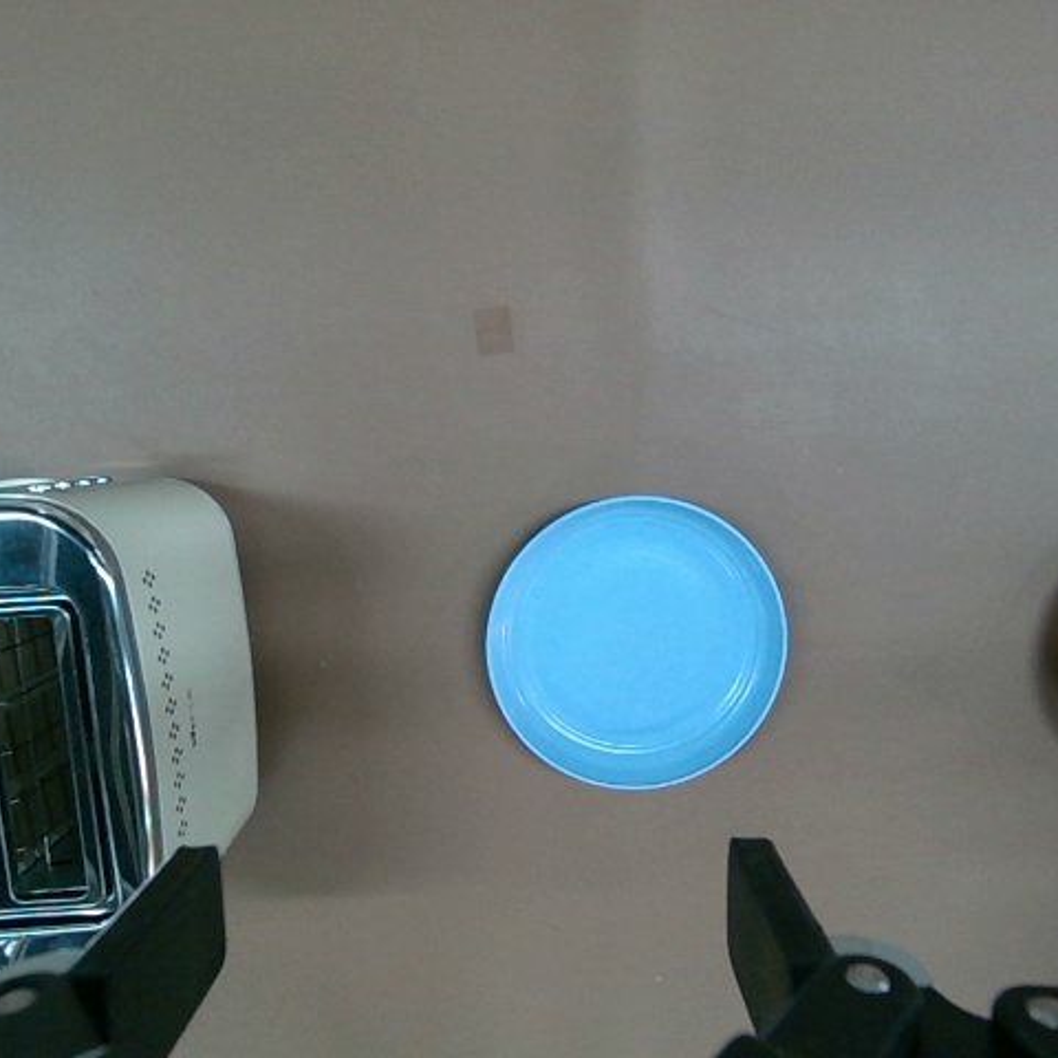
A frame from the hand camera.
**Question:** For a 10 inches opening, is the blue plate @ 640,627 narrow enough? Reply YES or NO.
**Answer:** YES

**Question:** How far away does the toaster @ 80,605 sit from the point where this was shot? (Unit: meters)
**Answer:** Maybe 0.39 meters.

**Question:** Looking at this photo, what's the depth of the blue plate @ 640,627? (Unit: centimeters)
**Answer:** The depth is 58 centimeters.

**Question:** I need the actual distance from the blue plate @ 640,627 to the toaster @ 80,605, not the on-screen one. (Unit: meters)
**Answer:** roughly 0.34 meters

